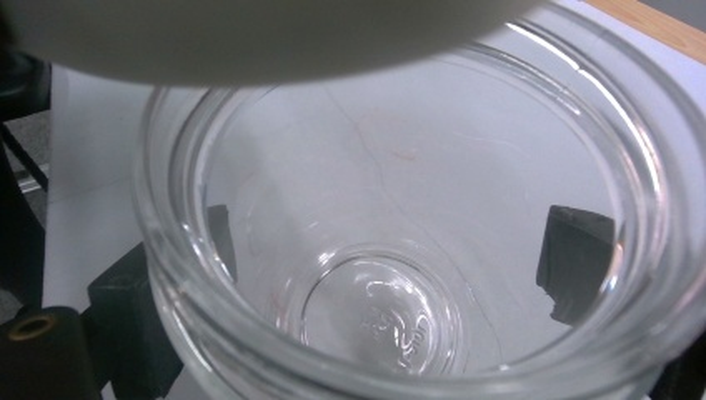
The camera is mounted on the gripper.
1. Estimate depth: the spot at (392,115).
265 mm
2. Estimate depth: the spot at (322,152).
244 mm
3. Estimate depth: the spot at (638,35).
350 mm
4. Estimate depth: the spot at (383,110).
266 mm
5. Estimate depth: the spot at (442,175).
242 mm
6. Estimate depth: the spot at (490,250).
212 mm
